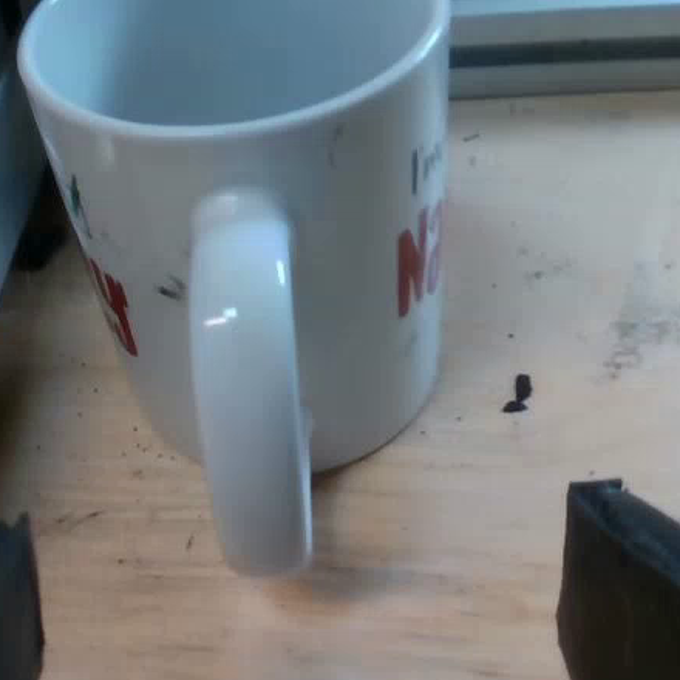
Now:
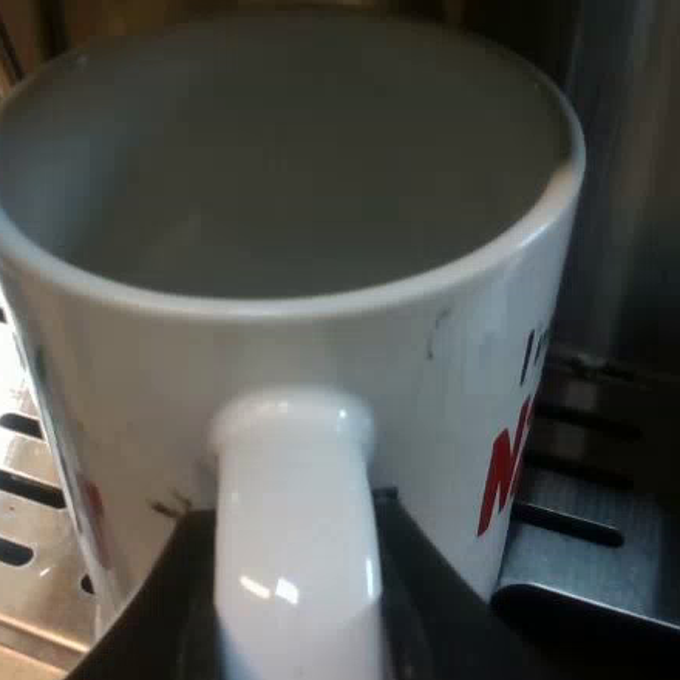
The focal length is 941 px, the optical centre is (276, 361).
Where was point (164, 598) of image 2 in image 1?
on the gripper
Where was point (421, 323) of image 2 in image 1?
moved
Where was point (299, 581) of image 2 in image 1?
moved
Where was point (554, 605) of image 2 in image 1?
out of view
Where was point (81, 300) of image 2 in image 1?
moved
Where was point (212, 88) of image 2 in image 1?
out of view
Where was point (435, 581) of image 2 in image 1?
on the gripper
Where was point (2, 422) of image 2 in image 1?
out of view
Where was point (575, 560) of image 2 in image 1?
out of view
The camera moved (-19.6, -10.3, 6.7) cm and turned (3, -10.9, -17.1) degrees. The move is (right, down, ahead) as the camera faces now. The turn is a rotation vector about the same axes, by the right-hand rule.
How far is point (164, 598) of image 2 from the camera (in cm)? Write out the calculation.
In image 1: it moves with the camera, so can't triangulate
Estimated depth ≈ 8.5 cm
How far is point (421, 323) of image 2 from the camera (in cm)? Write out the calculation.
In image 1: it moved, so can't triangulate
Estimated depth ≈ 11.0 cm
